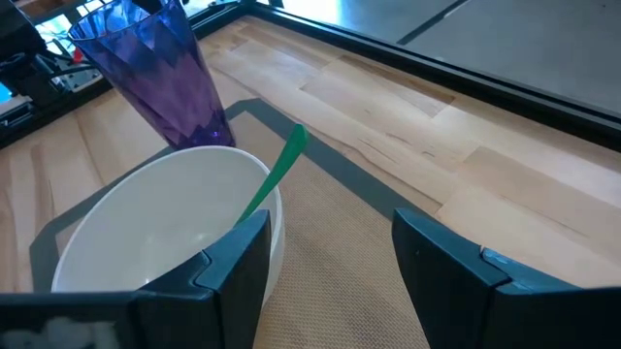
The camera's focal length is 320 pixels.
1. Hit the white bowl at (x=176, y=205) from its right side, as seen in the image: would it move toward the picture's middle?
no
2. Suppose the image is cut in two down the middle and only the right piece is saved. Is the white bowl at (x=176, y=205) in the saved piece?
no
